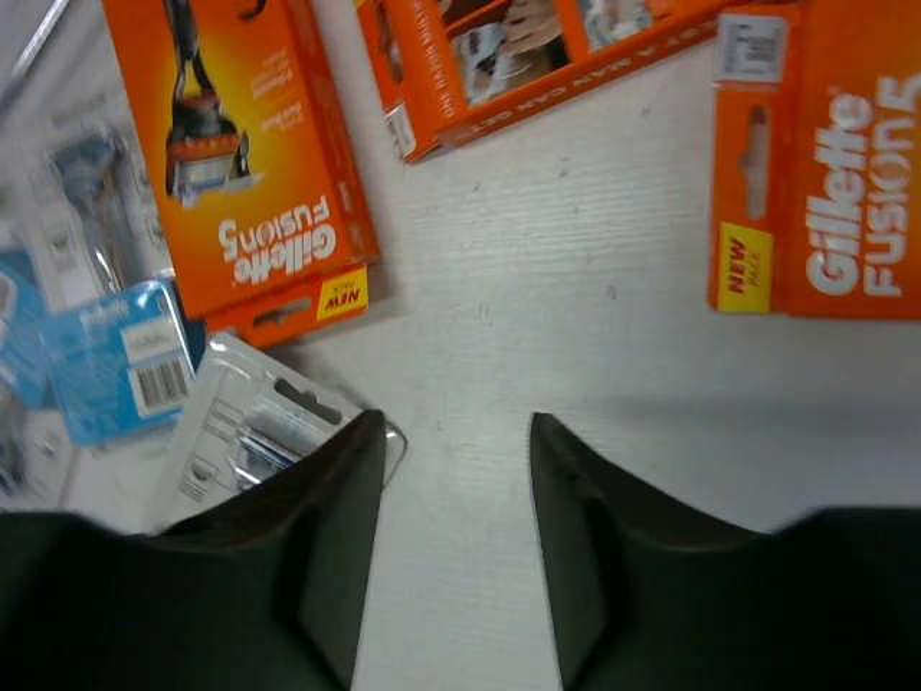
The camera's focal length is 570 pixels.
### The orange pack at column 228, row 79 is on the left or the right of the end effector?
left

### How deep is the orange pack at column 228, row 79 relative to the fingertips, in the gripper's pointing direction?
about 6.5 inches

